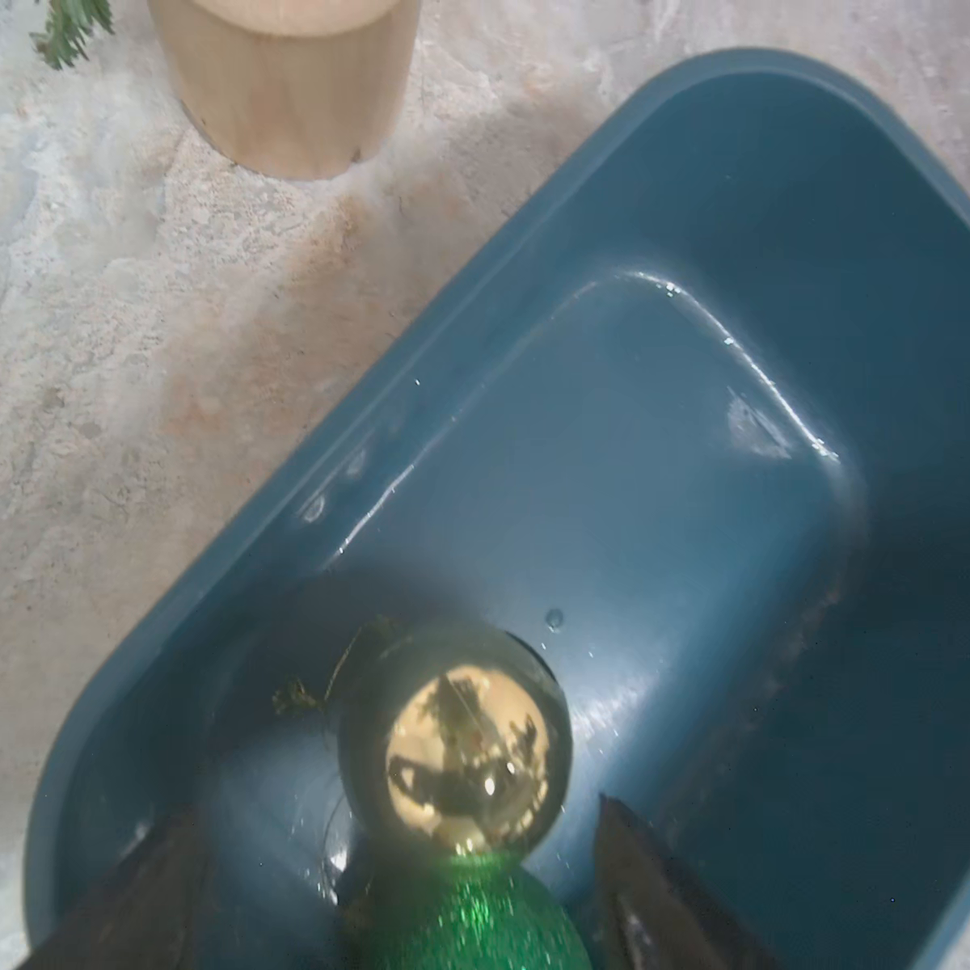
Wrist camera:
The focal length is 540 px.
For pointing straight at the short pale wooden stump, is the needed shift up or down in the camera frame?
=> up
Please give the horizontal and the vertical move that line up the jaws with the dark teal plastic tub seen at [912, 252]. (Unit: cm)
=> 13.5 to the right; 8.0 up
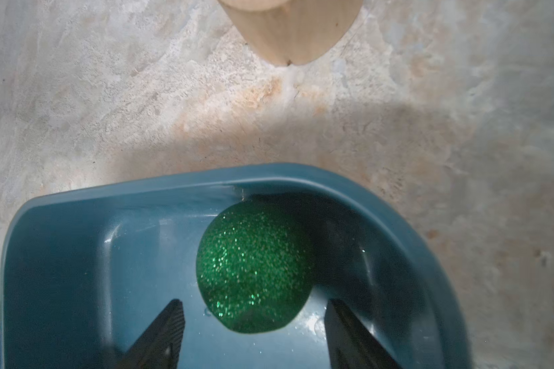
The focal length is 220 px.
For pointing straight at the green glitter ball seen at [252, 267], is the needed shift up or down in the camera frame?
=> up
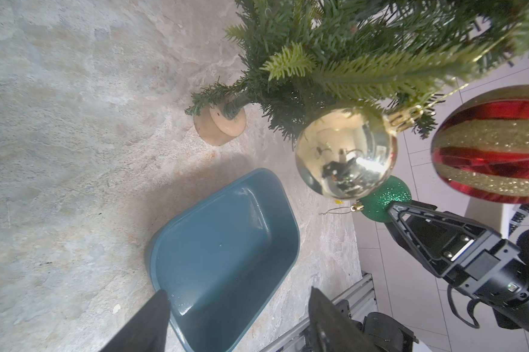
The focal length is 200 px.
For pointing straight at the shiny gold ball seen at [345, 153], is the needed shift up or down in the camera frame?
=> up
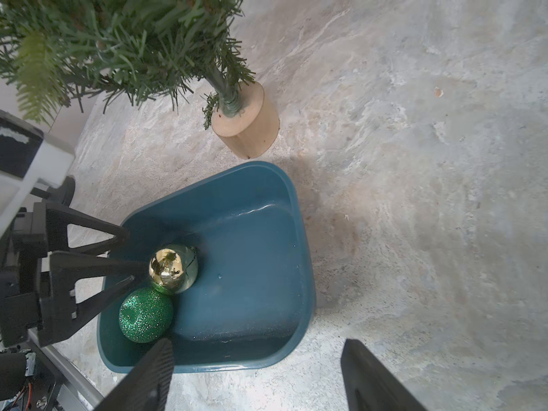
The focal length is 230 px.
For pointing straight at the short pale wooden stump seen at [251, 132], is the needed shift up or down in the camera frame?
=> up
